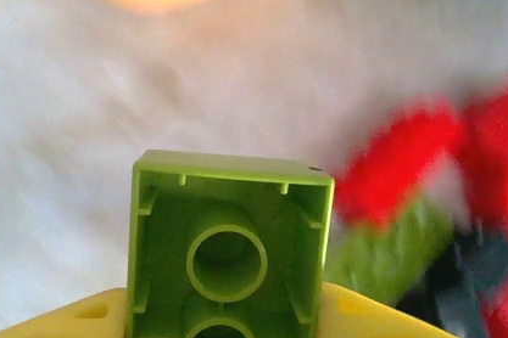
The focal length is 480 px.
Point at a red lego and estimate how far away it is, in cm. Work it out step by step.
Position in the image: (379, 180)
Endpoints: (345, 219), (448, 106)
Apparent span = √((448 - 345)² + (219 - 106)²) = 153 px
Real span ≈ 7.0 cm
Distance = focal length · real span / apparent span = 480 · 7.0 / 153 = 22.0 cm
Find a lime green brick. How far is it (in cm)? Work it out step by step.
Position in the image: (379, 263)
Endpoints: (364, 226), (419, 280)
Apparent span = √((419 - 364)² + (280 - 226)²) = 77 px
Real span ≈ 3.5 cm
Distance = focal length · real span / apparent span = 480 · 3.5 / 77 = 21.8 cm
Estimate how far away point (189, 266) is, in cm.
7.9
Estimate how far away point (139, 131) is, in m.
0.22
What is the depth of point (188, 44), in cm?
23.4
